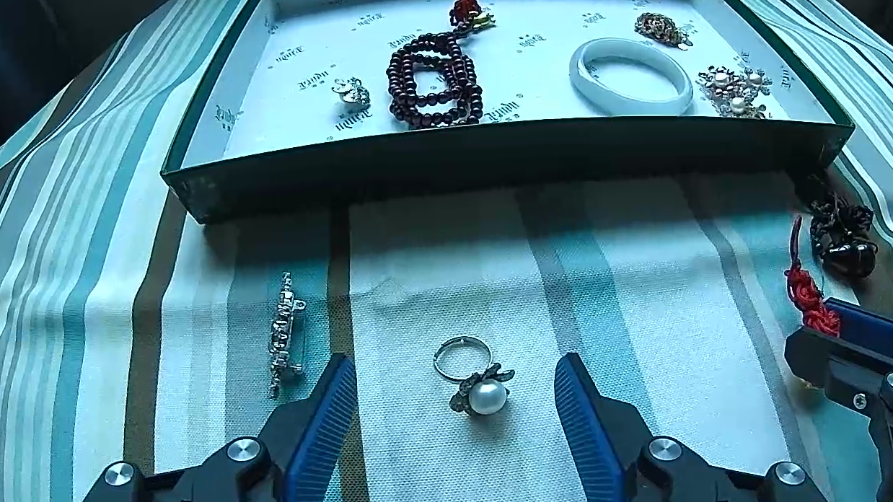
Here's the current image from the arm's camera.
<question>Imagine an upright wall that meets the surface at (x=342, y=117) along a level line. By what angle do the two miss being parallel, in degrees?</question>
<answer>90°.</answer>
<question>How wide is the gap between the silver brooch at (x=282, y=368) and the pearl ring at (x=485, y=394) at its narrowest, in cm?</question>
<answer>4 cm.</answer>
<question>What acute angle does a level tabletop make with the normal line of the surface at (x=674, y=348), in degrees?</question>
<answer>90°.</answer>
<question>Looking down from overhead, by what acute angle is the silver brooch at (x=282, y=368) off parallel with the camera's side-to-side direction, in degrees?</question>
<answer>89°.</answer>
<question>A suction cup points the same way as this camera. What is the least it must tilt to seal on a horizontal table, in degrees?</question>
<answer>33°.</answer>
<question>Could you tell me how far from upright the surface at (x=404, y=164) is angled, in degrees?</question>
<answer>4°.</answer>
